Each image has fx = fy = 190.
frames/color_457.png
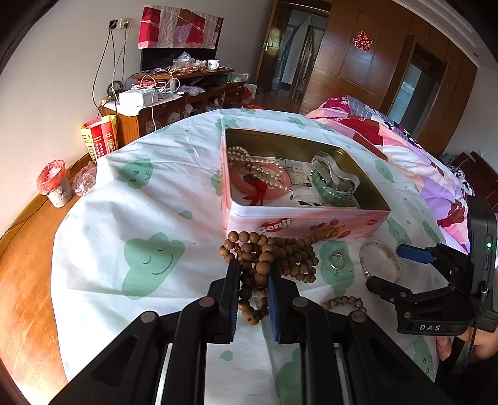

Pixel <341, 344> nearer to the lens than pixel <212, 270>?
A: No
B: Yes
B
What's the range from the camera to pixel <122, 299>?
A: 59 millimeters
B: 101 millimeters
B
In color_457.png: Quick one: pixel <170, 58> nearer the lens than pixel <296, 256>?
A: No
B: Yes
A
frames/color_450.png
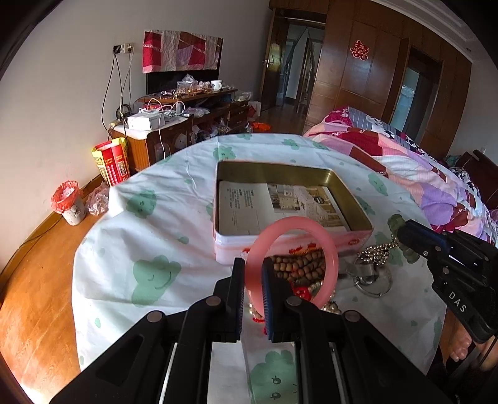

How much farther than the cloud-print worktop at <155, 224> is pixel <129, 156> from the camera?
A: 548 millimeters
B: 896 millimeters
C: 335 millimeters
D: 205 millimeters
B
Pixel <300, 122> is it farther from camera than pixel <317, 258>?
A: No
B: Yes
B
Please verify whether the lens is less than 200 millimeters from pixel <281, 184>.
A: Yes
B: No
B
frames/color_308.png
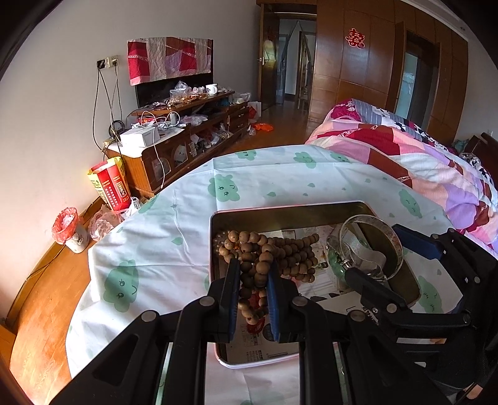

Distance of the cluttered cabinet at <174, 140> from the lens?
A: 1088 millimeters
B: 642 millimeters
A
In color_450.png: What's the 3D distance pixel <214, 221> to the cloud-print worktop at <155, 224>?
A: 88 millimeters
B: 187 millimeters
A
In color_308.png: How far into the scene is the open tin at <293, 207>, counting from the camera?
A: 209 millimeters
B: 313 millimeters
A
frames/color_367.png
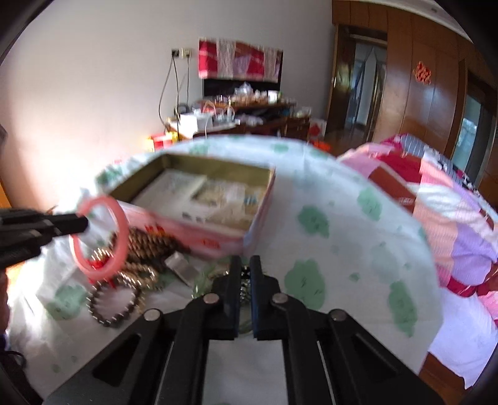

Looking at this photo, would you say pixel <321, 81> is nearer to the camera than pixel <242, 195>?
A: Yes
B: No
B
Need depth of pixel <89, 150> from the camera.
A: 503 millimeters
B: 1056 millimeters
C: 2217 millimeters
B
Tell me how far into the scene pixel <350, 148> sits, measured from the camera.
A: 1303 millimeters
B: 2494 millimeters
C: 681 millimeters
B
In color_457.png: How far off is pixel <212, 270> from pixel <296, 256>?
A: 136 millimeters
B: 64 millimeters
B
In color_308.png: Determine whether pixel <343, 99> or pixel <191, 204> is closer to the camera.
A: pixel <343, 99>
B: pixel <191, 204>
B
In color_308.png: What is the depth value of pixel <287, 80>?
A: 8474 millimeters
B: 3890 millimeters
B
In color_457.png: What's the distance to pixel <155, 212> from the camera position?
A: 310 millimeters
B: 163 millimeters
B
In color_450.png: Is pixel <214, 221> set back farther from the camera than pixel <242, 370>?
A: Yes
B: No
A
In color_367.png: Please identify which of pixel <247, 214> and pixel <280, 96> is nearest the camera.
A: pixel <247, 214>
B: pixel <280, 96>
A
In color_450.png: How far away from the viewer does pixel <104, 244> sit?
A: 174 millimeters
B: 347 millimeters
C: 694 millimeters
A
